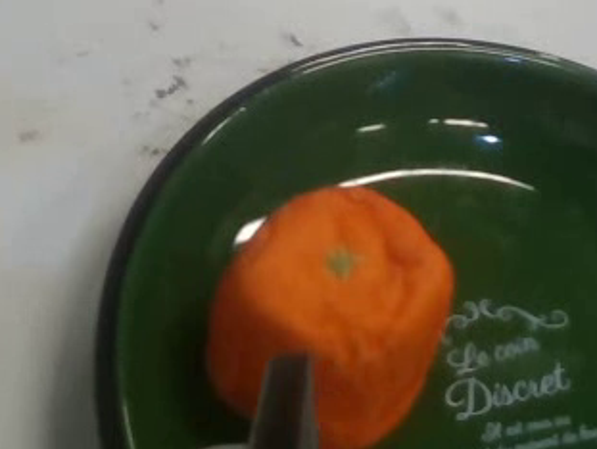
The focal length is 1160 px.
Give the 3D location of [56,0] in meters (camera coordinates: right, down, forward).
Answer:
(-0.080, -0.075, 0.388)

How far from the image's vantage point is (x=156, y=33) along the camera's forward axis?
15.31 inches

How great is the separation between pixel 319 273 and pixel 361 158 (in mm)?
84

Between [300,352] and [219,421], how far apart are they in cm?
4.5

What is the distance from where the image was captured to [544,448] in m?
0.33

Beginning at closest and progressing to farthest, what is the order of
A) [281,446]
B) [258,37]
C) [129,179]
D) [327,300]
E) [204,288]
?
[281,446], [327,300], [204,288], [129,179], [258,37]

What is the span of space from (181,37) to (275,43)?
32 millimetres

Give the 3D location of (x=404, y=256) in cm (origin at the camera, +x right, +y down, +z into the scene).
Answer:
(2.7, 0.8, 29.5)

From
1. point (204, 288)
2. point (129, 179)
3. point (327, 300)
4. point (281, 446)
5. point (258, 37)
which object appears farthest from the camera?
point (258, 37)

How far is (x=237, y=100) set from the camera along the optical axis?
0.34 m

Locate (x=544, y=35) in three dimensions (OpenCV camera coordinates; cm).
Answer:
(9.1, -7.0, 42.5)

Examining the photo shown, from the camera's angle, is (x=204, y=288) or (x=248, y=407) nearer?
(x=248, y=407)

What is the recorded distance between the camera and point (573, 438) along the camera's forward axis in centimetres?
33.1

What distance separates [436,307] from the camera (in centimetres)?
29.3

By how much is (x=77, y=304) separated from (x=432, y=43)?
13.8cm

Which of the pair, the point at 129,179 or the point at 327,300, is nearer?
the point at 327,300

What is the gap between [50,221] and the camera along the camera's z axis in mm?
340

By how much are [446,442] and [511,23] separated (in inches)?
6.82

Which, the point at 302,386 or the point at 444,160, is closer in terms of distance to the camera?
the point at 302,386

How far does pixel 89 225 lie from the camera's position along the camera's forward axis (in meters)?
0.34

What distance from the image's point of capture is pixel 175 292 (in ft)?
1.04

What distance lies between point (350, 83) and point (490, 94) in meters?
0.05

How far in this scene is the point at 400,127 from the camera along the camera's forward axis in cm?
36.9
